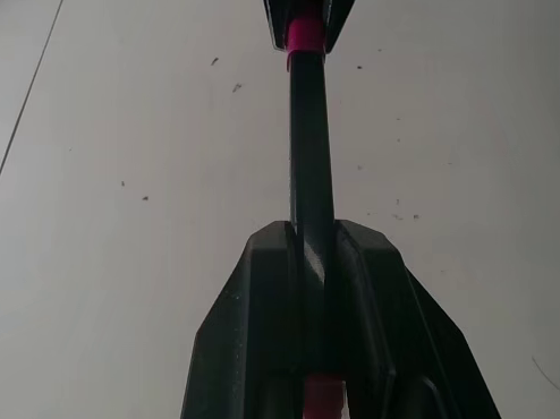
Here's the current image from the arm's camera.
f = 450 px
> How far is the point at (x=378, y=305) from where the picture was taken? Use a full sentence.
The point at (x=378, y=305) appears at a camera distance of 0.068 meters.
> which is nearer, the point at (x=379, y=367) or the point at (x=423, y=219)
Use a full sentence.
Of the point at (x=379, y=367) and the point at (x=423, y=219), the one in front from the camera's view is the point at (x=379, y=367).
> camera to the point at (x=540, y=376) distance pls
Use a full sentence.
The photo places the point at (x=540, y=376) at a depth of 0.137 meters.
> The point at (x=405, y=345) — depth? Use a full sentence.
The point at (x=405, y=345) has a depth from the camera of 0.063 meters.
